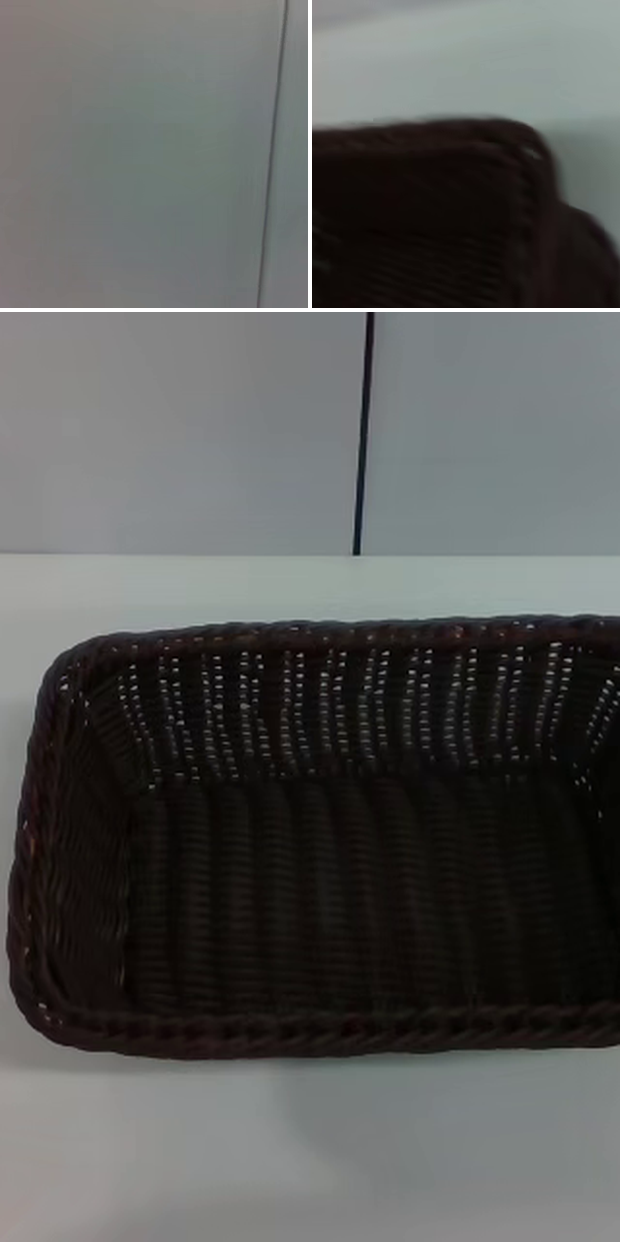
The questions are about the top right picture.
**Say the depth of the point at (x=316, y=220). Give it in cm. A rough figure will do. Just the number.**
45

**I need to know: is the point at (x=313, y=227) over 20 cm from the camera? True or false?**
True.

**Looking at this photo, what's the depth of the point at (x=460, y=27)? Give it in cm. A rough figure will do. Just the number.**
49

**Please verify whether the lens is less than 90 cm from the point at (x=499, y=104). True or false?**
True.

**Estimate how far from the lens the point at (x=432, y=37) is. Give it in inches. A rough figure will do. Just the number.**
20

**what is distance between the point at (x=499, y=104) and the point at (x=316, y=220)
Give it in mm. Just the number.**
139

